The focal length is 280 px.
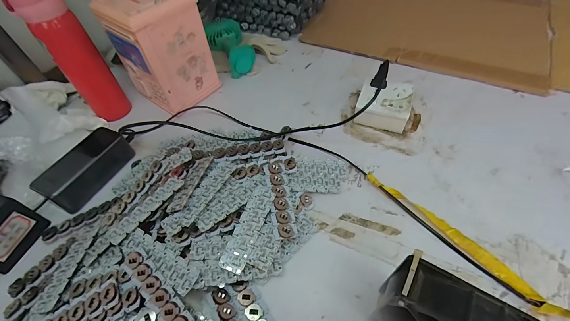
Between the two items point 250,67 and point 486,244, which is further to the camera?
point 250,67

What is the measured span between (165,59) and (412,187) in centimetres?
44.2

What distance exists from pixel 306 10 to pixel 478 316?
26.49 inches

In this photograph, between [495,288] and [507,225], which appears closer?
[495,288]

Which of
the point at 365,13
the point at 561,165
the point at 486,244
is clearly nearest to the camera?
the point at 486,244

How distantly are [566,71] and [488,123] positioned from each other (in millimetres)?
592

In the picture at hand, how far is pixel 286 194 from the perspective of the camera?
1.232ft

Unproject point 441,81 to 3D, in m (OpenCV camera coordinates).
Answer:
(0.314, -0.159, 0.557)

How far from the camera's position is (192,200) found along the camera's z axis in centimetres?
35.9

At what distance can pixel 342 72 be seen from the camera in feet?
1.957

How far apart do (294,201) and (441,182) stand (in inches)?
8.78

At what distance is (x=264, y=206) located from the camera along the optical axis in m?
0.358

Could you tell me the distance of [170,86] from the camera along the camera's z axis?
0.493 m

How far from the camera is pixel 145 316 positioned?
298 mm

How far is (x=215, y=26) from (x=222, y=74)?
139 mm

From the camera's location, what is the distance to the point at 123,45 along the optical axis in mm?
462

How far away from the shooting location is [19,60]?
1.728 ft

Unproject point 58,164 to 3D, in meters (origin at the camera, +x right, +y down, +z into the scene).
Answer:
(-0.336, 0.006, 0.411)

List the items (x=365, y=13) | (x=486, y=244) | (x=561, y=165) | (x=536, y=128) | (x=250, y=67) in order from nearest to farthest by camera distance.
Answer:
(x=486, y=244)
(x=561, y=165)
(x=536, y=128)
(x=250, y=67)
(x=365, y=13)

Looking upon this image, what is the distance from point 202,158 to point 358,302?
0.293 meters

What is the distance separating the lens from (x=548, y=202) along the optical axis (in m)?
0.378

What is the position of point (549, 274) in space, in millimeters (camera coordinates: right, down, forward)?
(312, 134, 326)
